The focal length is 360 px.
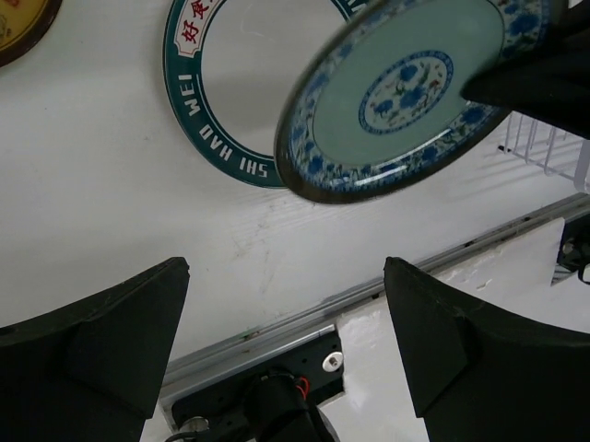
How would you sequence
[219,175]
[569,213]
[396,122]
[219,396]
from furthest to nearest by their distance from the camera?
[569,213], [219,396], [219,175], [396,122]

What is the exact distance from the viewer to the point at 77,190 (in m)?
0.26

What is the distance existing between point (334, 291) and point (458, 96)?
0.25 meters

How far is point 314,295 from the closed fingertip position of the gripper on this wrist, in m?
0.25

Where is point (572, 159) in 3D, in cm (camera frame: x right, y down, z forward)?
(39.5, -9.5, 51.1)

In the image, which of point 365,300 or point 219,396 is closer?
point 219,396

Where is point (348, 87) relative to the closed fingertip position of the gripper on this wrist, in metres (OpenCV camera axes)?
(0.030, -0.083, 0.023)

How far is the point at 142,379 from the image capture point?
0.11m

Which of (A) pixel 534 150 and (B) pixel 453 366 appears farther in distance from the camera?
(A) pixel 534 150

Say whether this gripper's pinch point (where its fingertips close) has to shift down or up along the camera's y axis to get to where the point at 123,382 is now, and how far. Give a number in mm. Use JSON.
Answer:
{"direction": "down", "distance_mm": 26}

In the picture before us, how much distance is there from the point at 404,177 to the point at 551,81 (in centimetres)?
9.6

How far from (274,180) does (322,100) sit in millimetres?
136

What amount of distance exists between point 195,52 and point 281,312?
25.8 centimetres

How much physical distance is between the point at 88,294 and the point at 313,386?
28.5cm

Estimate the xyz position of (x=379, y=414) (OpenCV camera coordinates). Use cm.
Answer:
(12.2, 28.1, 53.3)

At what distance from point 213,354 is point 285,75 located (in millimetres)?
275

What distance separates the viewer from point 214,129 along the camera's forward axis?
0.895 ft

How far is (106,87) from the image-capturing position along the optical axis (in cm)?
24.5

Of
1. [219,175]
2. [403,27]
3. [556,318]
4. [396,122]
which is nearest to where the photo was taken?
[403,27]

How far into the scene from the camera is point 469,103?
217 mm

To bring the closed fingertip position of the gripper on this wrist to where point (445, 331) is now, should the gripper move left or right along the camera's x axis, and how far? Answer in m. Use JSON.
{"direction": "right", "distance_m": 0.042}

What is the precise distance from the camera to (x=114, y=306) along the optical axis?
3.66 inches

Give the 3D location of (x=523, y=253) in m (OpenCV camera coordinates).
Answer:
(0.339, 0.041, 0.538)

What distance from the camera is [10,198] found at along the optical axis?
0.24 metres

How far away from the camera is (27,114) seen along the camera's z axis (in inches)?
9.15

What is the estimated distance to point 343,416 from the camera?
19.52 inches

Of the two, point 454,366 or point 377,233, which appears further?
point 377,233
